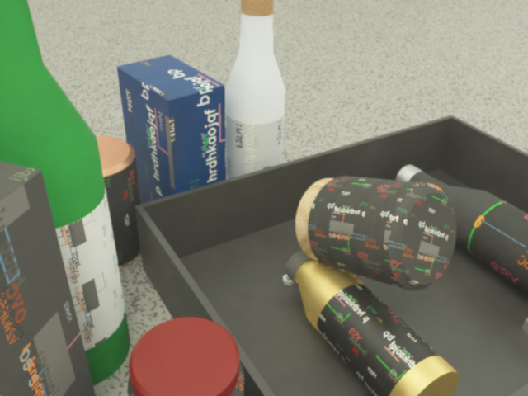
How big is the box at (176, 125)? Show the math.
Real size ≈ 13.6 cm
Edge pixels: (167, 55), (185, 190)
Apparent size = √((185 − 167)² + (190 − 55)²) = 136 px
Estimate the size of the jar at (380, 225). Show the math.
Real size ≈ 12.4 cm
Edge pixels: (299, 203), (454, 246)
Apparent size = √((454 − 299)² + (246 − 203)²) = 161 px
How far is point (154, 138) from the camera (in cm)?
48.9
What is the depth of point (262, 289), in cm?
48.8
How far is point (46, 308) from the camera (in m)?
0.271
